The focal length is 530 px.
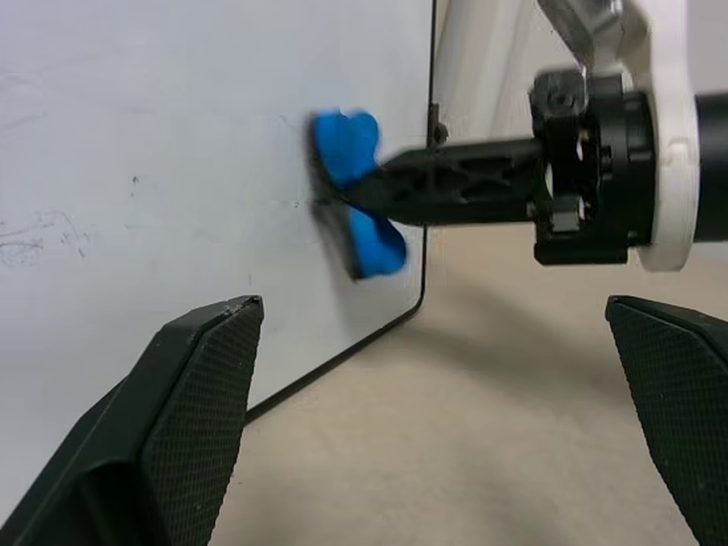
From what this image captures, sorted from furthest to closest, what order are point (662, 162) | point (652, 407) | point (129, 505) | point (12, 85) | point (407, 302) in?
point (407, 302) > point (662, 162) > point (12, 85) > point (652, 407) > point (129, 505)

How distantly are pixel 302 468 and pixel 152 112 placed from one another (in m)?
0.120

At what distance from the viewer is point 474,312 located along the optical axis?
30.4 cm

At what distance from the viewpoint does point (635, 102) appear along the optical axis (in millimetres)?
149

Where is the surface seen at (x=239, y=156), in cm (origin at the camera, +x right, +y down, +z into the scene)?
(-4.0, -3.8, 16.9)

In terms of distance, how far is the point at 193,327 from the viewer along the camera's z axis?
0.261 ft

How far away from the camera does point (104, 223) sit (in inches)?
5.29

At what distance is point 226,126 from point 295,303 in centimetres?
7.5

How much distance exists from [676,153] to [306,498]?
0.149 meters

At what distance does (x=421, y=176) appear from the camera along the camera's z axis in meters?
0.188

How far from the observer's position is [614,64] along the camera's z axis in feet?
0.536

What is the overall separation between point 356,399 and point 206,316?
14.0 cm

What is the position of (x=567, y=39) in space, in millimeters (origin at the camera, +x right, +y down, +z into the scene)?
(68, -78, 170)

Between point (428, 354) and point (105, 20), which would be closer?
point (105, 20)

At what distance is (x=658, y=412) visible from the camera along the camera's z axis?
0.279 feet

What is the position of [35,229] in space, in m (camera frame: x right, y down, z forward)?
(-0.075, -0.010, 0.121)

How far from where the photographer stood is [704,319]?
7.8cm

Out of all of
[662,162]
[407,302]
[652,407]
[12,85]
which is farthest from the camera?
[407,302]

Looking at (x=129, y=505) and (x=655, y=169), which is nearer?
(x=129, y=505)

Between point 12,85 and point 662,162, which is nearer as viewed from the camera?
point 12,85

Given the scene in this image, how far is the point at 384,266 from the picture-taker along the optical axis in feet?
0.705

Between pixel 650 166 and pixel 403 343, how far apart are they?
146 millimetres

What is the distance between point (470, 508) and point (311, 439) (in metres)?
0.060
